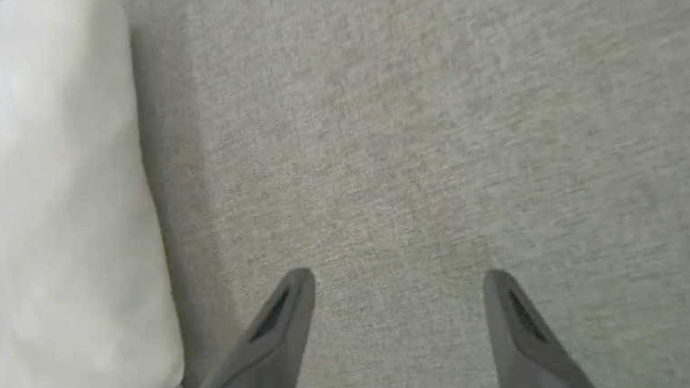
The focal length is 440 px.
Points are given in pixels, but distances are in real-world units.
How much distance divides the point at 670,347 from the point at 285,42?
148 mm

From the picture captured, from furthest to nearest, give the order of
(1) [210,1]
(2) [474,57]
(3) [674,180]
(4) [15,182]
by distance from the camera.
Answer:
(1) [210,1] > (4) [15,182] > (2) [474,57] > (3) [674,180]

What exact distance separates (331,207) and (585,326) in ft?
0.274

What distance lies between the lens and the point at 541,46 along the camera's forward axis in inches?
4.54

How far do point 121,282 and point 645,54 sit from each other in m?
0.169

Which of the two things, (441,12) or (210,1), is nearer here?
(441,12)

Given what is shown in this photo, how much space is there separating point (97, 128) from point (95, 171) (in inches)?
0.61

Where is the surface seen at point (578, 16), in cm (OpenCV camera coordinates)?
(6.1, -4.6, 11.1)

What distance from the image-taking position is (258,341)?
0.086 metres

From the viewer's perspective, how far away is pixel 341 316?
143 mm

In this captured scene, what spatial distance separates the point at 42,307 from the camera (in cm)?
14.7

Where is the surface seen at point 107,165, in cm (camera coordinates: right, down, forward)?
(-8.1, -0.9, 16.1)

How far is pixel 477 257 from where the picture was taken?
12.1 centimetres

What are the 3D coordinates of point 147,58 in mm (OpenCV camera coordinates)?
(-83, -57, 203)

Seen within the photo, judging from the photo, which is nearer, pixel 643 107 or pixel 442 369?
pixel 643 107

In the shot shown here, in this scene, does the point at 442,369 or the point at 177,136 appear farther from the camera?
the point at 177,136

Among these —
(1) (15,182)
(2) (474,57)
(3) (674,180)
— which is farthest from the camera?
(1) (15,182)

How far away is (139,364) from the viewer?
146mm

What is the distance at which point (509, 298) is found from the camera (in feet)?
0.307

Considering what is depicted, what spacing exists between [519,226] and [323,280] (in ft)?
0.217

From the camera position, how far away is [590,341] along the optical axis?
10.4cm

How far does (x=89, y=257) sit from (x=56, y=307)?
1.8 cm

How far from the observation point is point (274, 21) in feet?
0.540
